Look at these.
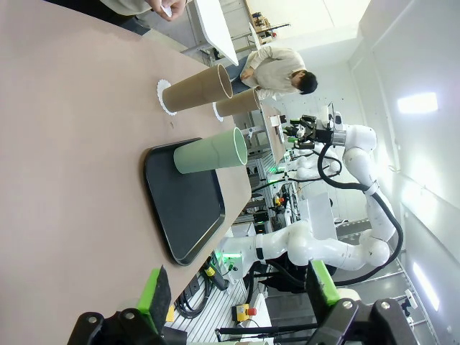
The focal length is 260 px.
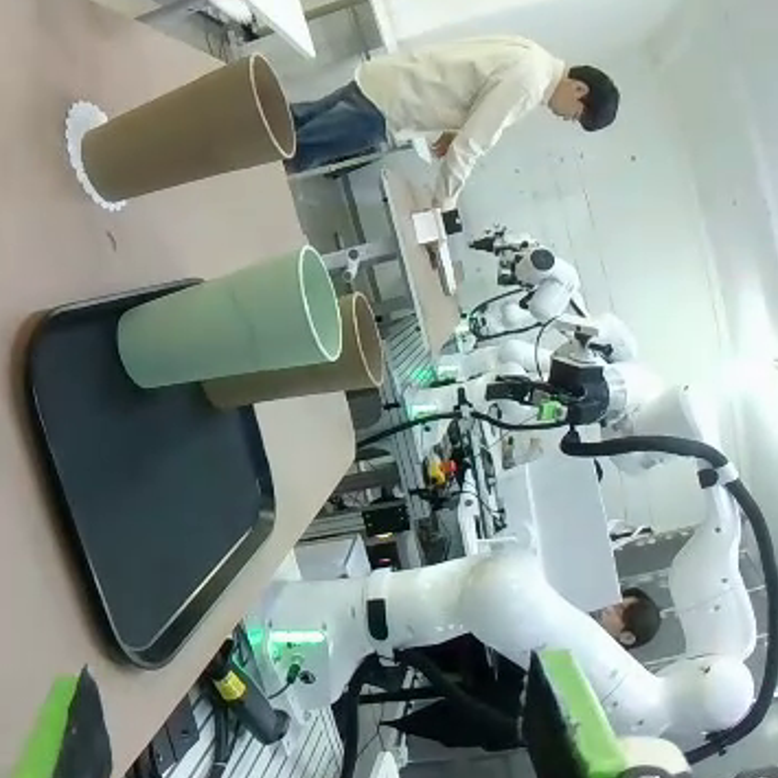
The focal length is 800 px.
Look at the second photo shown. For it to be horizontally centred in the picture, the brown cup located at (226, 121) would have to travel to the right.
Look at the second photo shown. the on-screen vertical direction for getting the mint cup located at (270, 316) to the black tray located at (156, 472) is down
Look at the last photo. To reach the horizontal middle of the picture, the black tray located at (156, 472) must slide right.
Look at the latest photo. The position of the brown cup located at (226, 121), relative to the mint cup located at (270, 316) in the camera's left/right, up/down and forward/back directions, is 1.3 inches to the left, 5.7 inches up and 0.4 inches forward.
